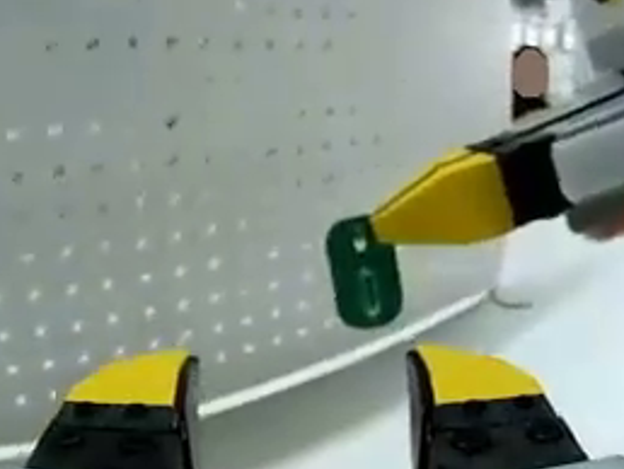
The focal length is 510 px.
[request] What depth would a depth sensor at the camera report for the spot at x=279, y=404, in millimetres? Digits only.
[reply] 408
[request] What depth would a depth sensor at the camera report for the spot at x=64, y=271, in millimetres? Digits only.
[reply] 301
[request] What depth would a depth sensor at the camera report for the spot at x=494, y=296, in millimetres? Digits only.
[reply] 587
